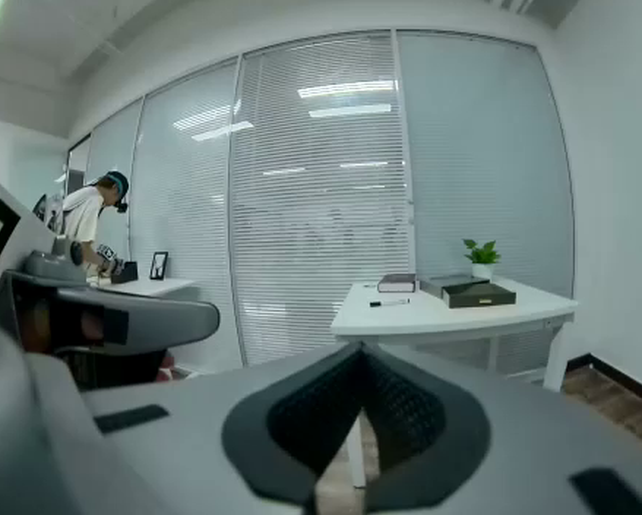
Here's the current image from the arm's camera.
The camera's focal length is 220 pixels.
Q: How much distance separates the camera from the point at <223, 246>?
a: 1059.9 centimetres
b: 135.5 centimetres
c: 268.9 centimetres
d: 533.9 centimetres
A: b: 135.5 centimetres
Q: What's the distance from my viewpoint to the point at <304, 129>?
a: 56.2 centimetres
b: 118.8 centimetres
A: b: 118.8 centimetres
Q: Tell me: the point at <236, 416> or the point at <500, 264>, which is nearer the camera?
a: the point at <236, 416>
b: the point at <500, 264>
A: a: the point at <236, 416>
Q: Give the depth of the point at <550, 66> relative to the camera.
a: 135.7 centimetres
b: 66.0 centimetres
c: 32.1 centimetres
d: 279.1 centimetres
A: b: 66.0 centimetres
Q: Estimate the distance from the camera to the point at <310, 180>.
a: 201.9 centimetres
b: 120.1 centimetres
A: b: 120.1 centimetres
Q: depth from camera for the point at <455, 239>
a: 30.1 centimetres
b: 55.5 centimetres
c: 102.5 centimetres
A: c: 102.5 centimetres
